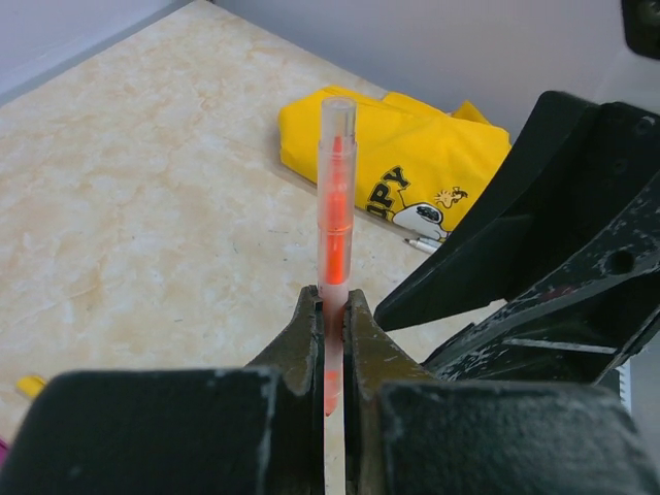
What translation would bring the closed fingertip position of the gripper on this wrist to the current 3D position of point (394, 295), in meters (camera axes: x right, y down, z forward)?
(0.024, 0.000, 0.018)

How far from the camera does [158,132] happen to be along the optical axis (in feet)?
1.719

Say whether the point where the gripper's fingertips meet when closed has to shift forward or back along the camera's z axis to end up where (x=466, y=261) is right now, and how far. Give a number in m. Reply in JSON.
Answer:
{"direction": "forward", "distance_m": 0.019}

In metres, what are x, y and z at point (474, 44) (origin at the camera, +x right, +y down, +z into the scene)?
(0.221, -0.322, 0.633)

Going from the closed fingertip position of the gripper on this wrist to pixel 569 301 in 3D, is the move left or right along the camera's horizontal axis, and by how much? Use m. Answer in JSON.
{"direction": "right", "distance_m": 0.078}

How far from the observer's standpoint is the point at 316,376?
77mm

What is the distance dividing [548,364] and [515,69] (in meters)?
0.611

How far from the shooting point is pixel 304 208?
512 millimetres

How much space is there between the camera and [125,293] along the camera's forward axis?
39.9 centimetres

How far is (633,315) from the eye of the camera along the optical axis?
147 millimetres

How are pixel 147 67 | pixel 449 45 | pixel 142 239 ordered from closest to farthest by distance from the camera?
pixel 142 239
pixel 147 67
pixel 449 45

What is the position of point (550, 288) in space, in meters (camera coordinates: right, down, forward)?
(0.074, 0.014, 0.137)

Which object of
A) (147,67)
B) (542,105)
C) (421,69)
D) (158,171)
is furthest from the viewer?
(421,69)

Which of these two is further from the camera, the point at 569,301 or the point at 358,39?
the point at 358,39

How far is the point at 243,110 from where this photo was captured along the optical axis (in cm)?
58.5

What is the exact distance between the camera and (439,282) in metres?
0.168

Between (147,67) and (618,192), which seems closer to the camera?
(618,192)

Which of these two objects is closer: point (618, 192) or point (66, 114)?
point (618, 192)

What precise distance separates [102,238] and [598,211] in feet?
1.447

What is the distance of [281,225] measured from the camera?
1.606ft

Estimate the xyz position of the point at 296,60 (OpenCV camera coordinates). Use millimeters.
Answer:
(-66, -321, 685)

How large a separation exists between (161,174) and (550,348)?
461 millimetres

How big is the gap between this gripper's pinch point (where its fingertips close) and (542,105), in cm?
11.4

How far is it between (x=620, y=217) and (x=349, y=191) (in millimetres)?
94

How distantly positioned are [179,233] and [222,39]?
1.298ft

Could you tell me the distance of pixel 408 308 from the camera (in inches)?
6.68

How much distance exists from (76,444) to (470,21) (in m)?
0.723
